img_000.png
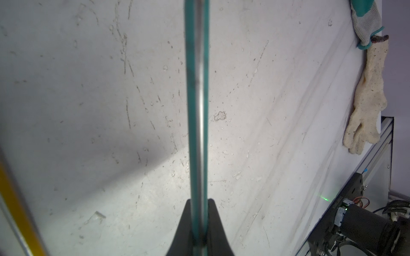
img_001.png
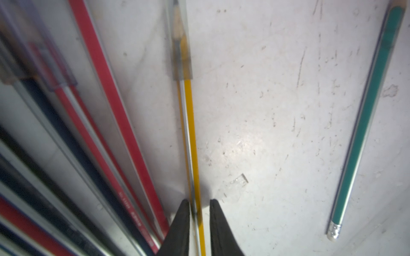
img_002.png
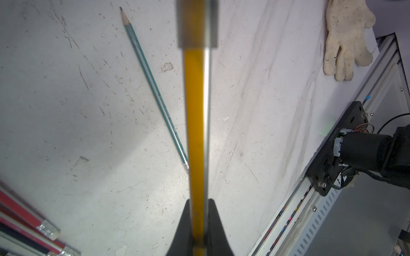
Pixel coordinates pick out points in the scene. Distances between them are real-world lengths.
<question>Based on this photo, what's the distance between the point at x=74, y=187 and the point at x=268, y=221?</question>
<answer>28 cm</answer>
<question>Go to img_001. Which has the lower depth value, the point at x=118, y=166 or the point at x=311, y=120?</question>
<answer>The point at x=118, y=166</answer>
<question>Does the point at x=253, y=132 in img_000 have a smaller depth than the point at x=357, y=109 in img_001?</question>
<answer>No</answer>
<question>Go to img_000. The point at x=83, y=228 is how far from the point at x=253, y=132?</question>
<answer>17 cm</answer>
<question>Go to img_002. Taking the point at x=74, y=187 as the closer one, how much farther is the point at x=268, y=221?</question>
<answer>10 cm</answer>
